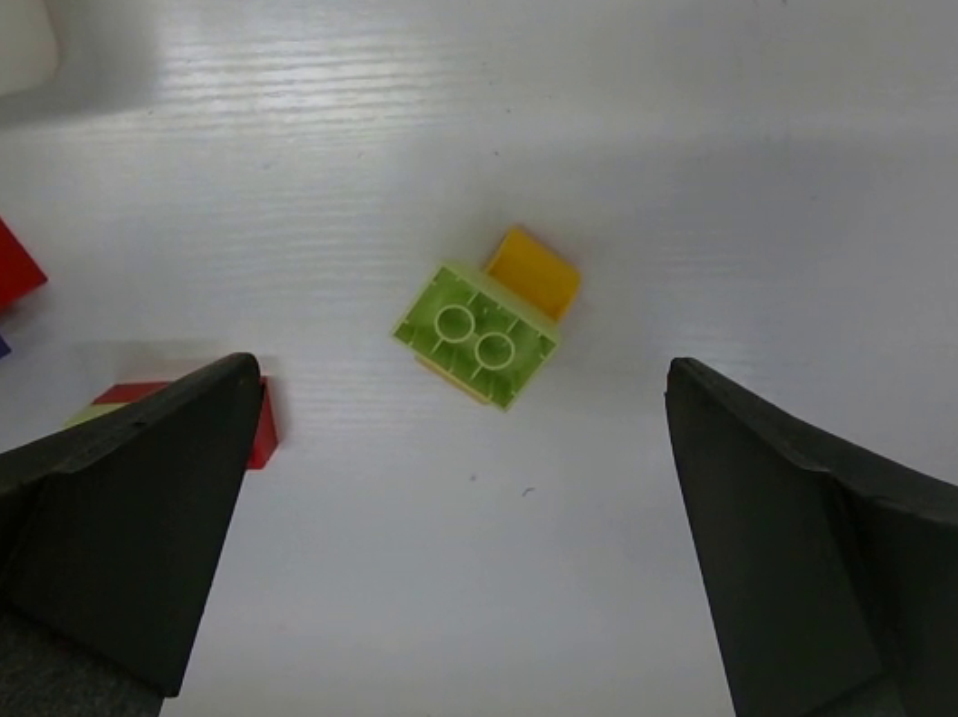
Is the lime green brick at pixel (469,327) aligned with the gripper's pointing axis to within 1 inch? Answer yes or no.
no
Would the yellow brick at pixel (526,268) remain out of reach after the fingertips travel 8 inches straight toward it? Answer yes or no.
no
